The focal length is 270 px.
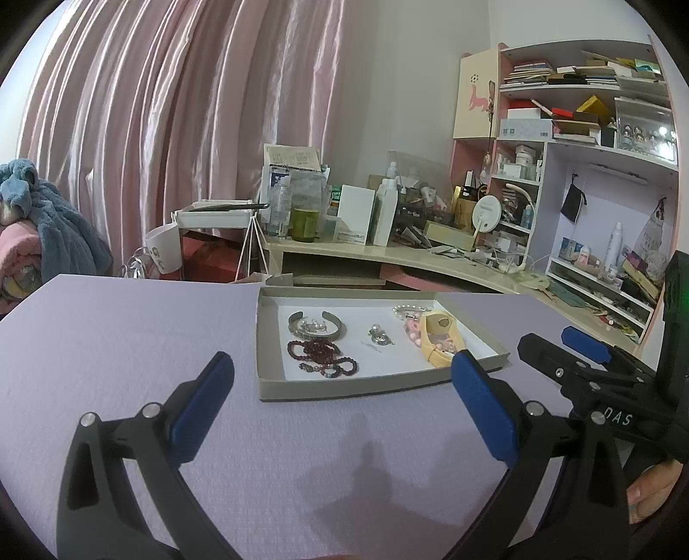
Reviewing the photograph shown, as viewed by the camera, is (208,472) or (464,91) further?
(464,91)

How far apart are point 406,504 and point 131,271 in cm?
87.4

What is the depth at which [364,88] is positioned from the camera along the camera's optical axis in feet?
3.143

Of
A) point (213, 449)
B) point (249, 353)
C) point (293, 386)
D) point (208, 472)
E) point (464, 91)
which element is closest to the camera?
point (208, 472)

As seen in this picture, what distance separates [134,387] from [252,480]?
14.2 cm

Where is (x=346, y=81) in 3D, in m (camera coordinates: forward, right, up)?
(0.918, 0.014, 0.874)

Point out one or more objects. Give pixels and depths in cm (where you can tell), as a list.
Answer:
- pale yellow looped strap (439, 340)
- white floor (387, 362): 28.5 cm
- silver cuff bangle (317, 330)
- lilac textured tabletop (129, 336): 23.1 cm
- coiled dark-red bead bracelet (321, 356)

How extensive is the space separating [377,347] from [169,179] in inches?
37.83

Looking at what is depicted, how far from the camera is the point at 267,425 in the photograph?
0.599 ft

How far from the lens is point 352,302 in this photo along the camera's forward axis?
404mm

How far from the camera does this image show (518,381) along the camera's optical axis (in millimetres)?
268

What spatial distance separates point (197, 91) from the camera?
721 millimetres

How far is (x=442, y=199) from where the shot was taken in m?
1.218

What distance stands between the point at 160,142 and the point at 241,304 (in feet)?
2.726

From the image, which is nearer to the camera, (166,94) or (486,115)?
(166,94)

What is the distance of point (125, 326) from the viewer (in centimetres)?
24.4

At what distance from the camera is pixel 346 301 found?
40.0 centimetres

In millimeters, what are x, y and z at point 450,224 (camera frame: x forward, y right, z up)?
(1206, 526, 281)
